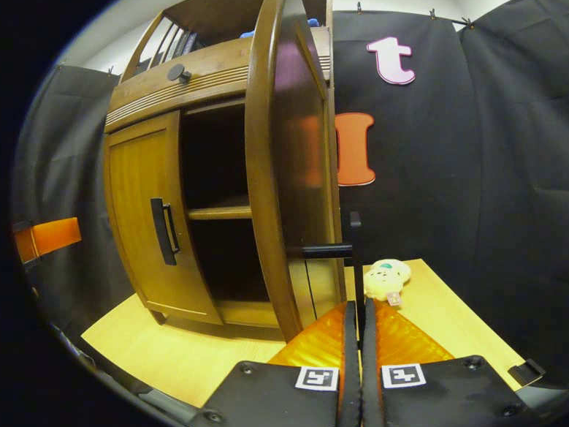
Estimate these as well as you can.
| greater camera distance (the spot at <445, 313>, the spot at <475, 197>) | spot at <475, 197> |
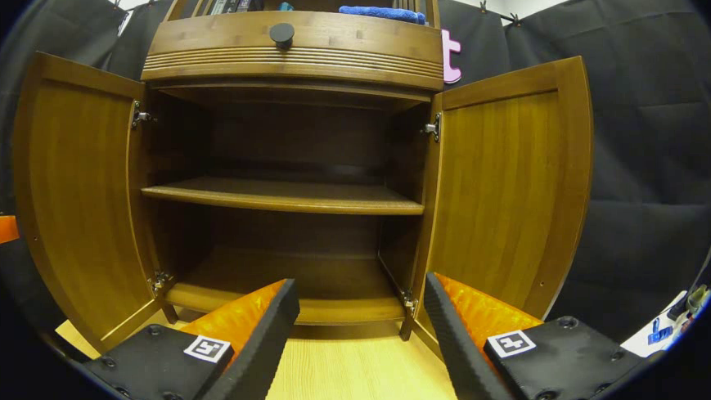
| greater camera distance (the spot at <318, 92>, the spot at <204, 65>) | spot at <318, 92> |
